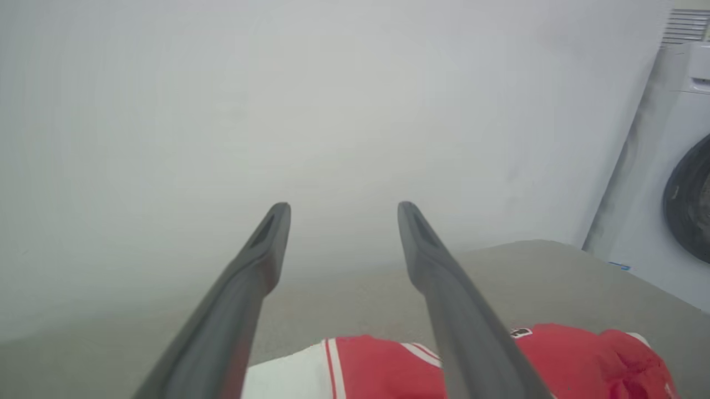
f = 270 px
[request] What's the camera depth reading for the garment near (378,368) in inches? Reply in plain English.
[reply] Roughly 11.1 in from the viewpoint.
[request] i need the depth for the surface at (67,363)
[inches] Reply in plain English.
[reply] 11.0 in from the camera.
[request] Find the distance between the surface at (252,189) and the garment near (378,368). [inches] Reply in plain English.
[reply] 15.2 in or so.
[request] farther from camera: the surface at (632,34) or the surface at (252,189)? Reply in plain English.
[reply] The surface at (632,34) is farther.
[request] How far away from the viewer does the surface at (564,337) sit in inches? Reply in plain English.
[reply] 11.0 in from the camera.
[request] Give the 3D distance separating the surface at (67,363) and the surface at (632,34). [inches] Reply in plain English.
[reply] The distance is about 52.6 in.
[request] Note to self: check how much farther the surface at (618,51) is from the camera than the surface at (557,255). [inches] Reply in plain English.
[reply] The surface at (618,51) is 6.6 in farther back.
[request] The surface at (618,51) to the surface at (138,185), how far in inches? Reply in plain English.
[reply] It's about 49.1 in.
